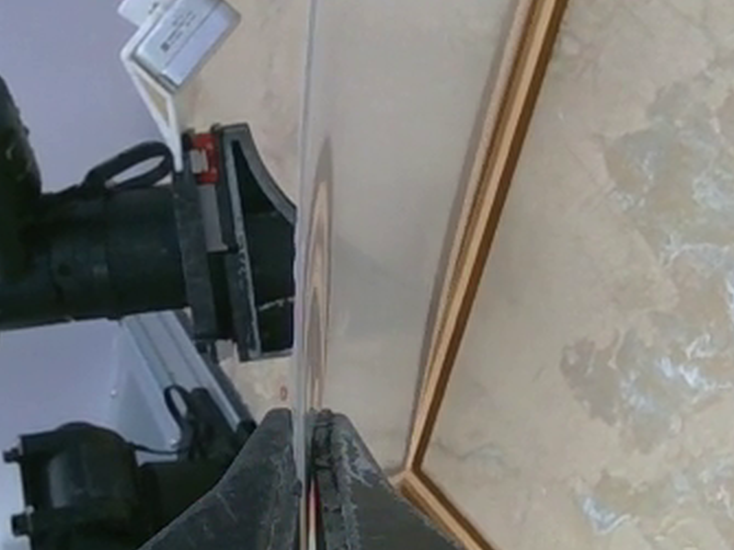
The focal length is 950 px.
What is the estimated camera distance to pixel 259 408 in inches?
24.84

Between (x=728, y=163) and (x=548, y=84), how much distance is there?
0.100 m

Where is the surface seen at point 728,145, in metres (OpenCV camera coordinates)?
(0.123, -0.044, 0.328)

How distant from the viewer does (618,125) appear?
370 millimetres

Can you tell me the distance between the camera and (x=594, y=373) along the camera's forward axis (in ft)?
1.230

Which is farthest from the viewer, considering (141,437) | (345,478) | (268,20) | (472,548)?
(141,437)

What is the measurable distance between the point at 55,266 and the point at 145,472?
0.848ft

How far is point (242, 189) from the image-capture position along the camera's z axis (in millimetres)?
400

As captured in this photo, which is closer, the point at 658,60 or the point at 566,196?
the point at 658,60

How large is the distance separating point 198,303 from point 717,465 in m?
0.208

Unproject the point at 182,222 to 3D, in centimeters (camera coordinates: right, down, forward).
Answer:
(-7.6, -2.2, 39.1)

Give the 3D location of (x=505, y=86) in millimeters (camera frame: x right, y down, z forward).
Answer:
(62, -85, 430)

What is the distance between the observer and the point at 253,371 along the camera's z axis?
2.096 ft

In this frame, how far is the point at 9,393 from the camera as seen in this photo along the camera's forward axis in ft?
2.849

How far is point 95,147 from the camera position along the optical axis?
2.617 feet

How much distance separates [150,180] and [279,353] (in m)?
0.095

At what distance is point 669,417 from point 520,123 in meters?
0.142

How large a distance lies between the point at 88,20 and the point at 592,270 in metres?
0.526

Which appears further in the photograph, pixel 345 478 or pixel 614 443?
pixel 614 443

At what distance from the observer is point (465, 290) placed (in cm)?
43.9

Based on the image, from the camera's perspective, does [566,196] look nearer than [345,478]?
No

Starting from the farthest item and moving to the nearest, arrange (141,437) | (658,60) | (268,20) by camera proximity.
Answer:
(141,437) > (268,20) > (658,60)

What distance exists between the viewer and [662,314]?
0.348 m
